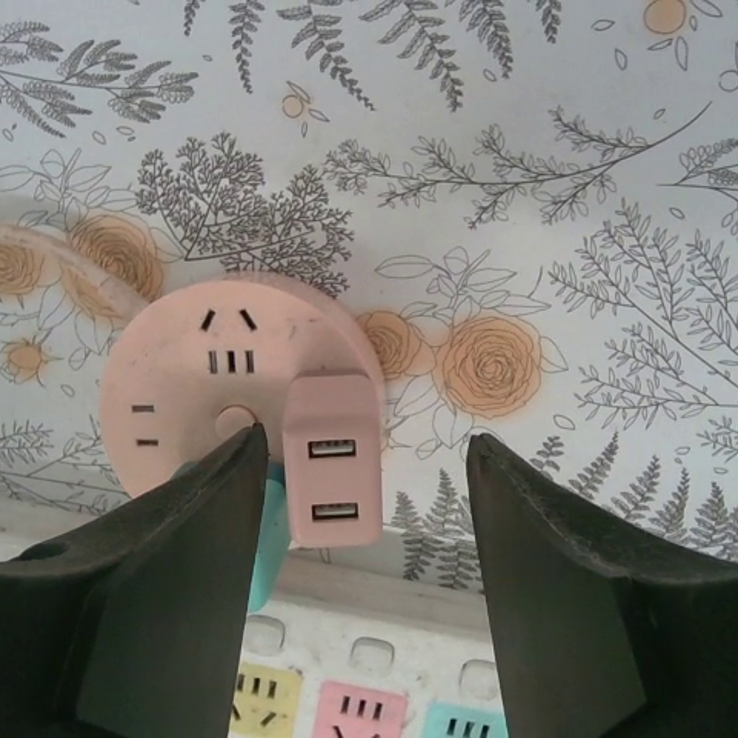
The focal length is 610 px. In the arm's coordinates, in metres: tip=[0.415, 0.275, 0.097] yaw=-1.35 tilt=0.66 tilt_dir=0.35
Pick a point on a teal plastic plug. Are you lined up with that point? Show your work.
Teal plastic plug: at (272, 537)
Going straight down, the gripper lands at: (370, 431)
Error right in the image ≈ -0.030 m
Error up in the image ≈ -0.036 m
Image right, in the arm's axes = (cos(yaw), sin(yaw)) = (cos(-1.35), sin(-1.35)) = (0.219, -0.976)
Image up, in the arm's axes = (-sin(yaw), cos(yaw)) = (0.976, 0.219)
Move = error right * image right + error up * image up = -0.030 * (0.219, -0.976) + (-0.036) * (0.976, 0.219) = (-0.042, 0.021) m
Goal = tip + move = (0.415, 0.275) + (-0.042, 0.021) = (0.373, 0.296) m
Distance to move = sqrt((-0.042)^2 + 0.021^2) = 0.047 m
Lined up (within 0.02 m)? 0.047 >= 0.02, so no
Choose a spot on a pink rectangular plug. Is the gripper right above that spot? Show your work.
Pink rectangular plug: at (331, 429)
Going straight down, the gripper lands at: (370, 431)
Error right in the image ≈ -0.010 m
Error up in the image ≈ 0.000 m
Image right, in the arm's axes = (cos(yaw), sin(yaw)) = (cos(-1.35), sin(-1.35)) = (0.219, -0.976)
Image up, in the arm's axes = (-sin(yaw), cos(yaw)) = (0.976, 0.219)
Move = error right * image right + error up * image up = -0.010 * (0.219, -0.976) + 0.000 * (0.976, 0.219) = (-0.002, 0.010) m
Goal = tip + move = (0.415, 0.275) + (-0.002, 0.010) = (0.413, 0.285) m
Distance to move = sqrt((-0.002)^2 + 0.010^2) = 0.010 m
Lined up (within 0.02 m)? 0.010 < 0.02, so yes
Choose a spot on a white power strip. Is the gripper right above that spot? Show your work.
White power strip: at (351, 638)
Going straight down, the gripper lands at: (370, 431)
Error right in the image ≈ -0.013 m
Error up in the image ≈ -0.098 m
Image right, in the arm's axes = (cos(yaw), sin(yaw)) = (cos(-1.35), sin(-1.35)) = (0.219, -0.976)
Image up, in the arm's axes = (-sin(yaw), cos(yaw)) = (0.976, 0.219)
Move = error right * image right + error up * image up = -0.013 * (0.219, -0.976) + (-0.098) * (0.976, 0.219) = (-0.098, -0.009) m
Goal = tip + move = (0.415, 0.275) + (-0.098, -0.009) = (0.317, 0.266) m
Distance to move = sqrt((-0.098)^2 + (-0.009)^2) = 0.098 m
Lined up (within 0.02 m)? 0.098 >= 0.02, so no
